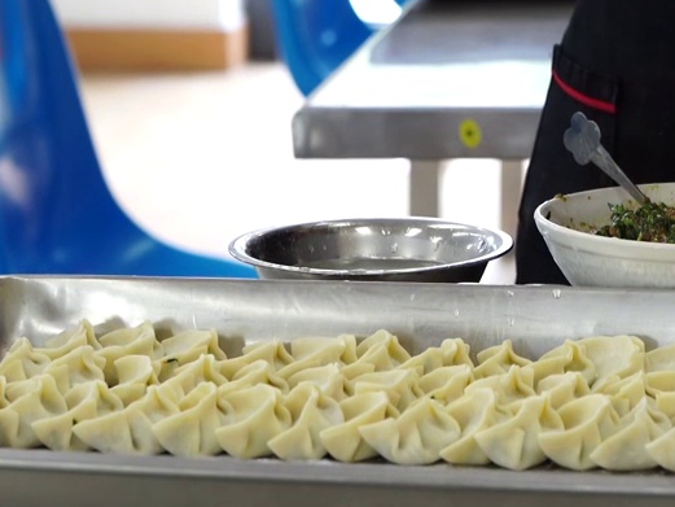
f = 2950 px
- Taking depth into account, what's the distance between the small stainless steel bowl at (x=375, y=250) and the spot at pixel (x=398, y=330)? I need it in meters.
- 0.16 metres.
- Taking depth into account, what's the distance between the spot at pixel (x=240, y=320) and the spot at pixel (x=147, y=400)? I need it in meters.
- 0.15 metres.
- What is the depth value of the small stainless steel bowl at (x=375, y=250)? I need it in meters.
- 1.69 metres.
- The spot at pixel (x=147, y=400): more than 3 metres from the lens or not?
- No.
- Give me the depth of the spot at pixel (x=398, y=330). I need it in meters.
- 1.55 metres.
- How far off is the spot at pixel (x=240, y=320) from whoever took this picture? I need it in meters.
- 1.56 metres.
- How much distance separates the camera from the spot at pixel (x=130, y=480)? I need it in meters.
- 1.33 metres.
